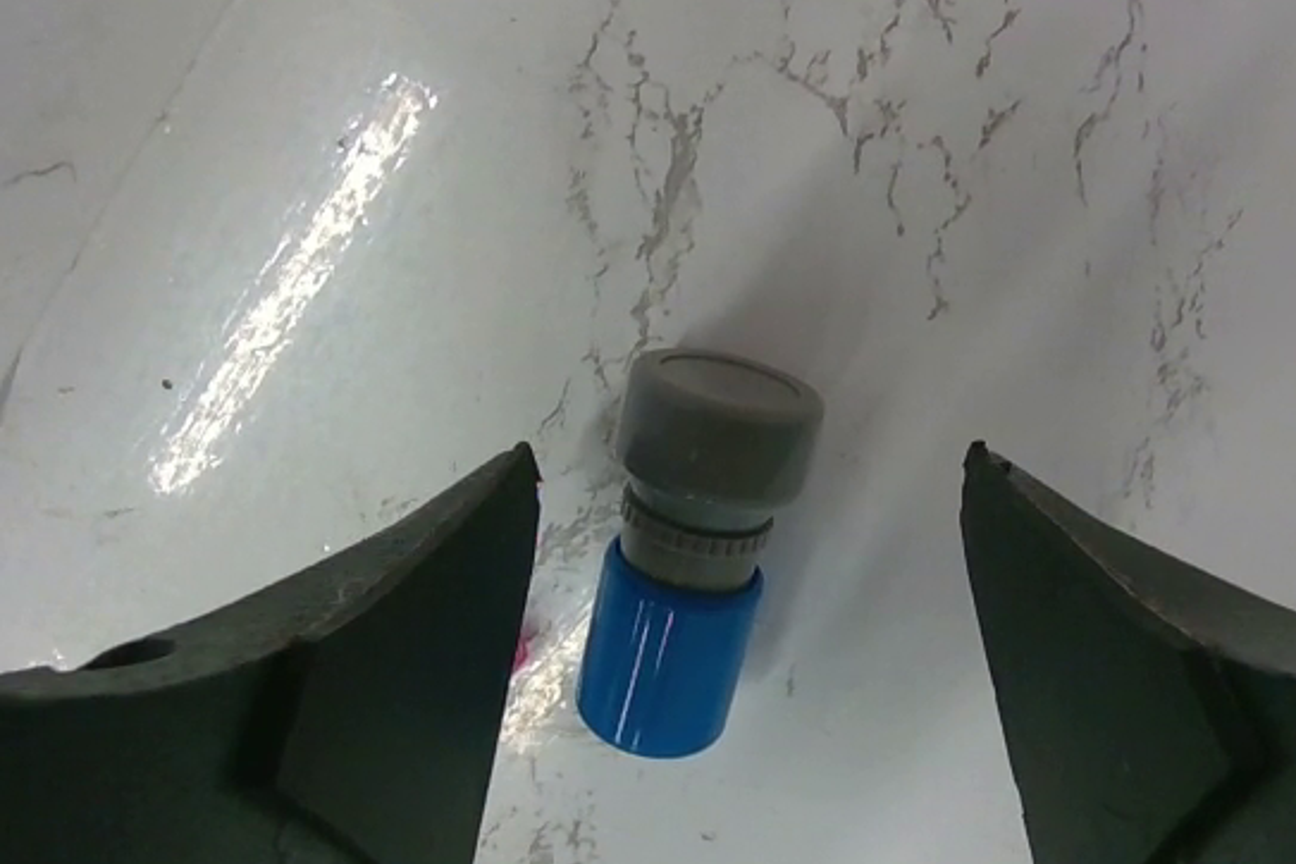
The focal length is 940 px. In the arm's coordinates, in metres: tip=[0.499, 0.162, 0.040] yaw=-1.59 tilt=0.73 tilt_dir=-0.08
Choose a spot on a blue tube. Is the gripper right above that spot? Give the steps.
Blue tube: pixel (693, 562)
Spot straight below the gripper: (747, 478)
Offset right in the image ≈ -0.009 m
Offset up in the image ≈ -0.012 m
Image right, in the arm's axes = (cos(yaw), sin(yaw)) = (cos(-1.59), sin(-1.59)) = (-0.019, -1.000)
Image up, in the arm's axes = (-sin(yaw), cos(yaw)) = (1.000, -0.019)
Move = offset right × image right + offset up × image up = -0.009 × (-0.019, -1.000) + (-0.012) × (1.000, -0.019) = (-0.012, 0.009) m
Target = tip + move = (0.499, 0.162) + (-0.012, 0.009) = (0.487, 0.171) m
Distance to move = √((-0.012)² + 0.009²) = 0.015 m
Lined up (within 0.02 m)? 0.015 < 0.02, so yes
